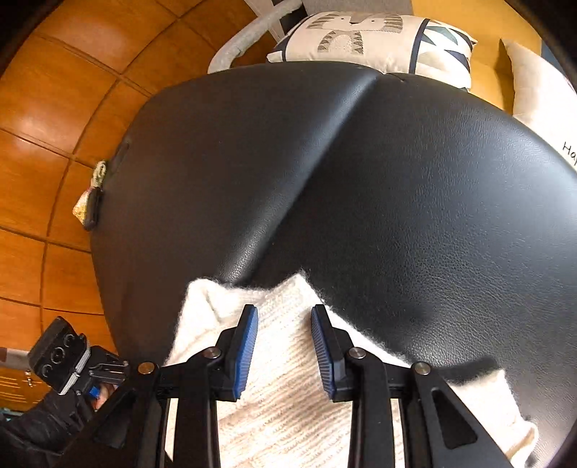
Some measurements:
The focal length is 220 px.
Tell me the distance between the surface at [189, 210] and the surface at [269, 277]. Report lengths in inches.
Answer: About 5 in
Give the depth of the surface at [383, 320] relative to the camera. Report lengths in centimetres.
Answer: About 13 cm
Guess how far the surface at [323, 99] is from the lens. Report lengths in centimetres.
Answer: About 19 cm
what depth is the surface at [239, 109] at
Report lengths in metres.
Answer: About 0.24 m
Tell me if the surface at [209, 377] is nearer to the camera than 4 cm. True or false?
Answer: False
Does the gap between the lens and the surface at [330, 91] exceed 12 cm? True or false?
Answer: True
